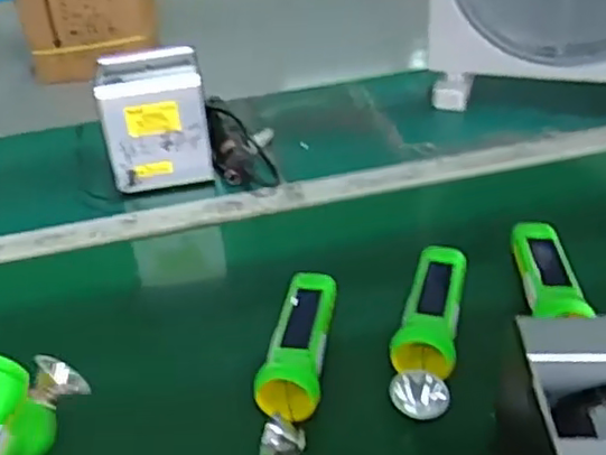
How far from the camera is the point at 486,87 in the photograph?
3.425 feet

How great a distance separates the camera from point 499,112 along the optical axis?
1.051 meters

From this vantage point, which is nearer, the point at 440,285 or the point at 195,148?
the point at 440,285

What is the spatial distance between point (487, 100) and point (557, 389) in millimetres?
667

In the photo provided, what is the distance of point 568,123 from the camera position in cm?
102.2

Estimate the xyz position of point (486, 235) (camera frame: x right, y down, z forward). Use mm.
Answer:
(283, 13, 1109)

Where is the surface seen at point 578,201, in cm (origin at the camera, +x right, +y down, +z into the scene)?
(39.2, -3.7, 103.0)

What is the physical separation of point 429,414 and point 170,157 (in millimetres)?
460

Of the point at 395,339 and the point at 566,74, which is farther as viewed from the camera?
the point at 566,74

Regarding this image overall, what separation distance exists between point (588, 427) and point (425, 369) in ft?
0.610

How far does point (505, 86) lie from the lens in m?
1.040

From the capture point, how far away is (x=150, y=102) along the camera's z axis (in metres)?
0.835

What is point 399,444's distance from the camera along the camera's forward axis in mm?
610

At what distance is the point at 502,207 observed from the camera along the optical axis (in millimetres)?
1088

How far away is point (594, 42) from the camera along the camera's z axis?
3.182 feet

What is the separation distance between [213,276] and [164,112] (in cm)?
25.4

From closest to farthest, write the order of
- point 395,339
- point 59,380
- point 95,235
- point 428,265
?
point 59,380
point 395,339
point 428,265
point 95,235

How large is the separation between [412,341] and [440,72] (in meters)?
0.558

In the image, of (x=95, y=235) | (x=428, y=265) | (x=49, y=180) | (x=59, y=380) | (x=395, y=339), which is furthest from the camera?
(x=49, y=180)

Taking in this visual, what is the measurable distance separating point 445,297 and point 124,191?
1.398ft

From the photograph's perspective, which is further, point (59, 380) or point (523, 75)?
point (523, 75)

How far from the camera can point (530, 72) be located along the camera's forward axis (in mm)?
1019

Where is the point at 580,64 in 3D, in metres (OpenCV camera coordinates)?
(0.380, -0.223, 0.992)
